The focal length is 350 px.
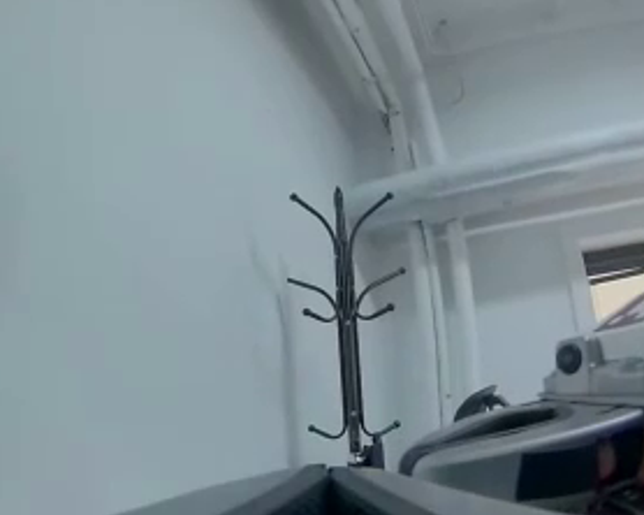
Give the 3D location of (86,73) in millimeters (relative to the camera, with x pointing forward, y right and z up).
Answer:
(642, -505, 411)

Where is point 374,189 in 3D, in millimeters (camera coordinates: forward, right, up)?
(1688, 252, 336)

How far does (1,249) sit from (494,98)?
7.563 feet

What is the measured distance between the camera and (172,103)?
2.843 feet

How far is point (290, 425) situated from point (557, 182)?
1544mm

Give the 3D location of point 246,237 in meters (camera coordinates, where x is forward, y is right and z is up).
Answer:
(1.051, -0.228, 0.062)

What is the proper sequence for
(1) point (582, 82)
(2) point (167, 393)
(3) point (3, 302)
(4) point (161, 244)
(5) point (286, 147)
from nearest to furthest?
1. (3) point (3, 302)
2. (2) point (167, 393)
3. (4) point (161, 244)
4. (5) point (286, 147)
5. (1) point (582, 82)

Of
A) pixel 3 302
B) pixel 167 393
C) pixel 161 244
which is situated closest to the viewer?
pixel 3 302

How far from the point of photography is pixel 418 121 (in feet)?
5.732

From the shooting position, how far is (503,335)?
1.718 metres

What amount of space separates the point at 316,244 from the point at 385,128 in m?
1.115

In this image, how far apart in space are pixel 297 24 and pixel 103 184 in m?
1.624

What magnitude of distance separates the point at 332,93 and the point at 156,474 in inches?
80.33

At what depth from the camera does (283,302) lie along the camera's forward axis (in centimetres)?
115.0

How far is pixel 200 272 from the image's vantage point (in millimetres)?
851

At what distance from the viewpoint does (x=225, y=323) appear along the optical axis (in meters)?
0.890

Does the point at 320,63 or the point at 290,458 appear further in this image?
the point at 320,63

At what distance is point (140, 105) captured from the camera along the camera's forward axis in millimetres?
767

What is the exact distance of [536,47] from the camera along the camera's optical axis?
1871 millimetres

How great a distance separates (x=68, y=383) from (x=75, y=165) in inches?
16.09

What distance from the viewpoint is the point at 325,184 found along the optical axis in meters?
1.666

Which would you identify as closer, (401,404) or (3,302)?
(3,302)

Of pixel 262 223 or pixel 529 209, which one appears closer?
pixel 262 223
